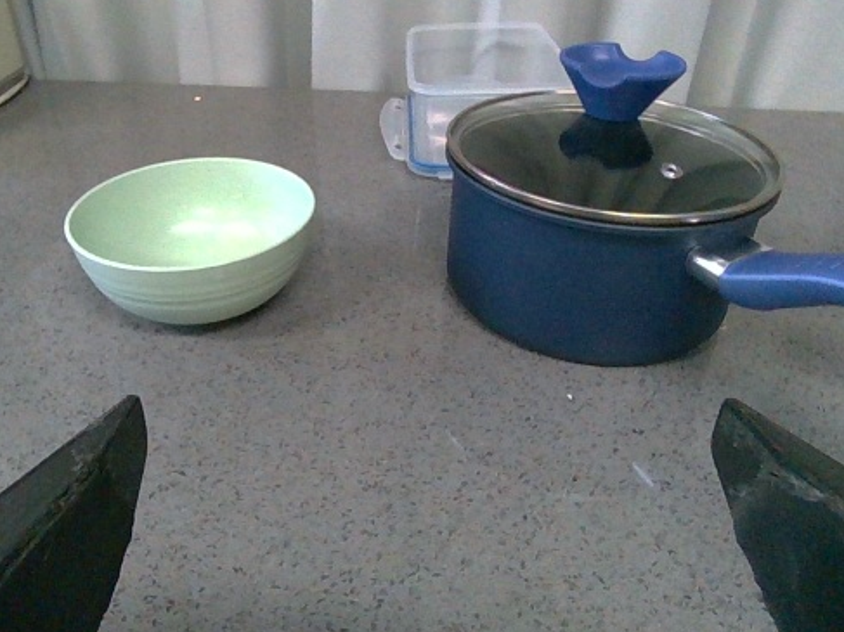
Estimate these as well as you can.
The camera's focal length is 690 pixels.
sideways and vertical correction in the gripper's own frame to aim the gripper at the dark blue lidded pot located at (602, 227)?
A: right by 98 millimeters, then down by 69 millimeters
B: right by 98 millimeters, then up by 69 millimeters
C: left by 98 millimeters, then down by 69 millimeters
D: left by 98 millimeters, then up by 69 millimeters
A

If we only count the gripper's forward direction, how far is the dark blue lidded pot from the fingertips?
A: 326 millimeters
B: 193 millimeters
B

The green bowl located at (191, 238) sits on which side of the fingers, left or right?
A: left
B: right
A

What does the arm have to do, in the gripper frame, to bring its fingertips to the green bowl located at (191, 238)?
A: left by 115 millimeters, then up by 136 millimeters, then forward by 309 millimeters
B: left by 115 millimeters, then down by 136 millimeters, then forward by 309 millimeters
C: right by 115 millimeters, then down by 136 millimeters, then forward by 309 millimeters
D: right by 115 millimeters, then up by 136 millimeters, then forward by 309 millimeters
B

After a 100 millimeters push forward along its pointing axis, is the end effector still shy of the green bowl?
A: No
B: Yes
B

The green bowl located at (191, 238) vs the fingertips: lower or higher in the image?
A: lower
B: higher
B

